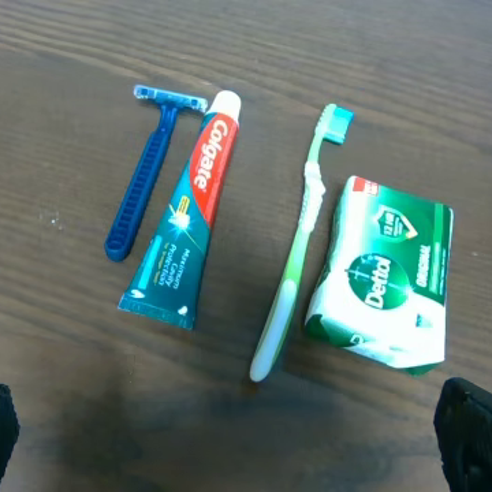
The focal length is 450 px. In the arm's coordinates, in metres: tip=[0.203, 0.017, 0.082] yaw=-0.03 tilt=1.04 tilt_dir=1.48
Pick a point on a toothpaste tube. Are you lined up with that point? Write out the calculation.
Toothpaste tube: pixel (161, 295)
Spot straight below the gripper: (185, 464)
Error right in the picture ≈ -0.014 m
Error up in the picture ≈ 0.069 m
Picture right, in the arm's axes = (cos(yaw), sin(yaw)) = (cos(-0.03), sin(-0.03)) = (1.000, -0.030)
Picture up, in the arm's axes = (-sin(yaw), cos(yaw)) = (0.030, 1.000)
Move = error right · picture right + error up · picture up = -0.014 · (1.000, -0.030) + 0.069 · (0.030, 1.000) = (-0.012, 0.069) m
Target = tip + move = (0.203, 0.017) + (-0.012, 0.069) = (0.191, 0.086) m
Length of the move = √((-0.012)² + 0.069²) = 0.070 m
Lined up (within 0.02 m)? 0.070 ≥ 0.02, so no
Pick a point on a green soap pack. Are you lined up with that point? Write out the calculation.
Green soap pack: pixel (377, 306)
Spot straight below the gripper: (185, 464)
Error right in the picture ≈ 0.077 m
Error up in the picture ≈ 0.058 m
Picture right, in the arm's axes = (cos(yaw), sin(yaw)) = (cos(-0.03), sin(-0.03)) = (1.000, -0.030)
Picture up, in the arm's axes = (-sin(yaw), cos(yaw)) = (0.030, 1.000)
Move = error right · picture right + error up · picture up = 0.077 · (1.000, -0.030) + 0.058 · (0.030, 1.000) = (0.079, 0.056) m
Target = tip + move = (0.203, 0.017) + (0.079, 0.056) = (0.282, 0.073) m
Length of the move = √(0.079² + 0.056²) = 0.097 m
Lined up (within 0.02 m)? 0.097 ≥ 0.02, so no
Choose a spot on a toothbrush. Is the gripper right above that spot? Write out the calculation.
Toothbrush: pixel (335, 120)
Spot straight below the gripper: (185, 464)
Error right in the picture ≈ 0.084 m
Error up in the picture ≈ 0.195 m
Picture right, in the arm's axes = (cos(yaw), sin(yaw)) = (cos(-0.03), sin(-0.03)) = (1.000, -0.030)
Picture up, in the arm's axes = (-sin(yaw), cos(yaw)) = (0.030, 1.000)
Move = error right · picture right + error up · picture up = 0.084 · (1.000, -0.030) + 0.195 · (0.030, 1.000) = (0.090, 0.192) m
Target = tip + move = (0.203, 0.017) + (0.090, 0.192) = (0.293, 0.209) m
Length of the move = √(0.090² + 0.192²) = 0.212 m
Lined up (within 0.02 m)? 0.212 ≥ 0.02, so no
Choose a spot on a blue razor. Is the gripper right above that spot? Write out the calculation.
Blue razor: pixel (174, 101)
Spot straight below the gripper: (185, 464)
Error right in the picture ≈ -0.017 m
Error up in the picture ≈ 0.199 m
Picture right, in the arm's axes = (cos(yaw), sin(yaw)) = (cos(-0.03), sin(-0.03)) = (1.000, -0.030)
Picture up, in the arm's axes = (-sin(yaw), cos(yaw)) = (0.030, 1.000)
Move = error right · picture right + error up · picture up = -0.017 · (1.000, -0.030) + 0.199 · (0.030, 1.000) = (-0.011, 0.200) m
Target = tip + move = (0.203, 0.017) + (-0.011, 0.200) = (0.192, 0.217) m
Length of the move = √((-0.011)² + 0.200²) = 0.200 m
Lined up (within 0.02 m)? 0.200 ≥ 0.02, so no
